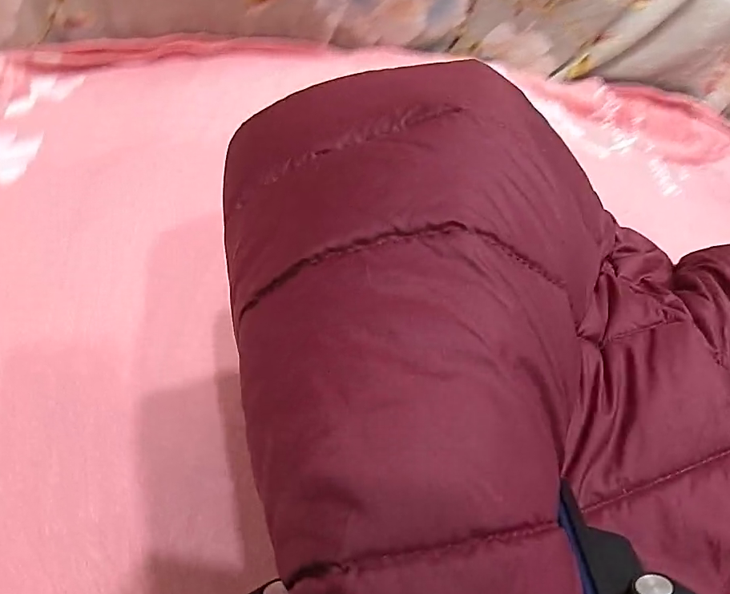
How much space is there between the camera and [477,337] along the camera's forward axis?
0.091 m

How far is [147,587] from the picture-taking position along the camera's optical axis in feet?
0.560

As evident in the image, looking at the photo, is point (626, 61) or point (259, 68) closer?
point (259, 68)

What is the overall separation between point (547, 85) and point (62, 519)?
0.780 metres

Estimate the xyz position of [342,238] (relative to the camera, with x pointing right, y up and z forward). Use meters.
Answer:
(-0.005, 0.012, 0.102)

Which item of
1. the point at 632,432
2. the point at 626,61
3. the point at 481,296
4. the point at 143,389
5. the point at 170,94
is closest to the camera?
the point at 481,296

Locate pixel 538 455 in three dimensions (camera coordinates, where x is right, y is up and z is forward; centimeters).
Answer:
(3.2, -3.0, 8.5)

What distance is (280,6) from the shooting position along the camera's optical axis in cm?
55.6

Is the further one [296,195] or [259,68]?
[259,68]

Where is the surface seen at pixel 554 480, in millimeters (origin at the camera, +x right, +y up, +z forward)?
(36, -35, 85)

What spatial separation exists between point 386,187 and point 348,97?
1.75 inches

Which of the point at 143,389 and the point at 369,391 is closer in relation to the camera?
the point at 369,391

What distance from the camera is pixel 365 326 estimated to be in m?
0.089

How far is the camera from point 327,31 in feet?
2.004

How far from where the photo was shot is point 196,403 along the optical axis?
9.70 inches

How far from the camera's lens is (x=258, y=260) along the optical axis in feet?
0.363

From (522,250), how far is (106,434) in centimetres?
22.2

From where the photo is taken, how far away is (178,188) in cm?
41.5

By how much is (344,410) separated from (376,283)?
0.026 meters

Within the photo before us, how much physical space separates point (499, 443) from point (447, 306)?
0.091 feet

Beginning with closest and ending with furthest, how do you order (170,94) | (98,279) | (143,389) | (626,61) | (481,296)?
(481,296) < (143,389) < (98,279) < (170,94) < (626,61)

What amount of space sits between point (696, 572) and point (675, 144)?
78.4 centimetres

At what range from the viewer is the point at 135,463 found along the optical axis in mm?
215
